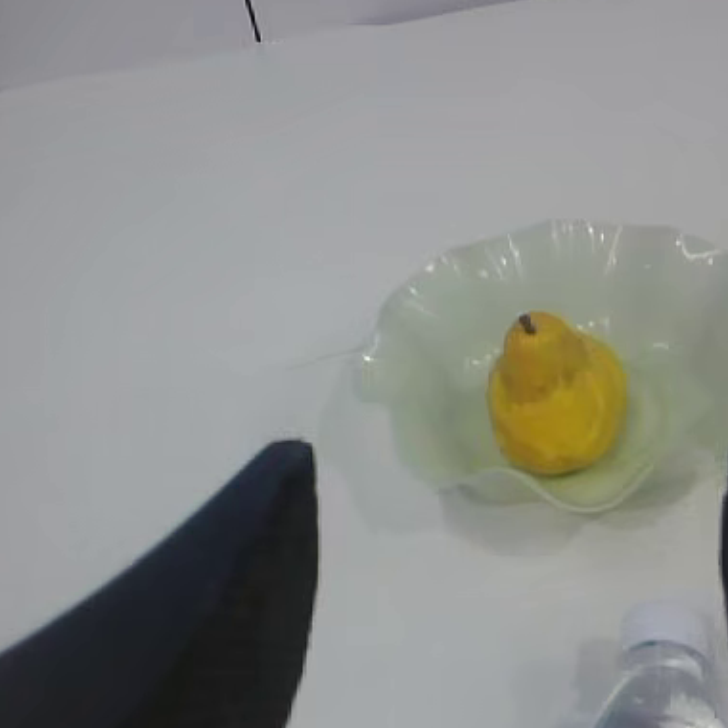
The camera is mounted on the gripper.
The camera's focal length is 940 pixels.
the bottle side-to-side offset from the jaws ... 50 millimeters right
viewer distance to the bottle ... 316 millimeters
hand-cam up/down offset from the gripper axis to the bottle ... 182 millimeters down
